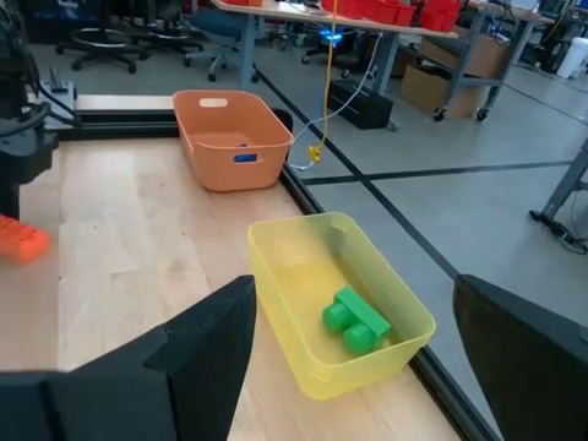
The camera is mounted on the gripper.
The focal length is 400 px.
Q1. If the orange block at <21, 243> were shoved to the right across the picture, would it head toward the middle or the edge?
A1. the middle

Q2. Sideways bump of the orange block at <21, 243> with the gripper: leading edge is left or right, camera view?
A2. left

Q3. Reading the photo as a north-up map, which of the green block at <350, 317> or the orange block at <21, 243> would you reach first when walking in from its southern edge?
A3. the green block

